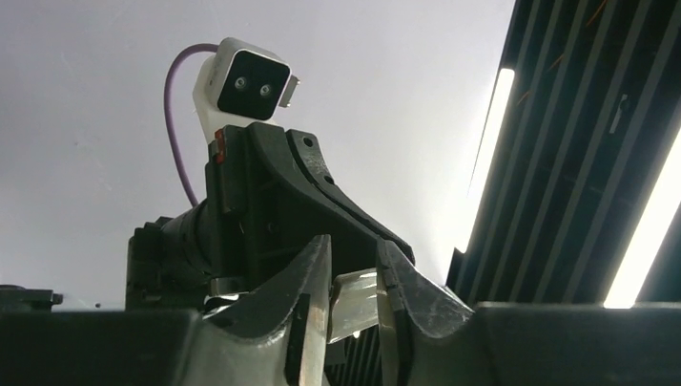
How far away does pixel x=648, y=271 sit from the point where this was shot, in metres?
1.76
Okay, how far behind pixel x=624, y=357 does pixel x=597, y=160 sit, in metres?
1.96
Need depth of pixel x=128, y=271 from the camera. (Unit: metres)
0.34
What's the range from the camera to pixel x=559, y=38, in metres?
2.22
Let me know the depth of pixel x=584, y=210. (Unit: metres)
2.07
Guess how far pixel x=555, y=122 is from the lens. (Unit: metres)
2.20
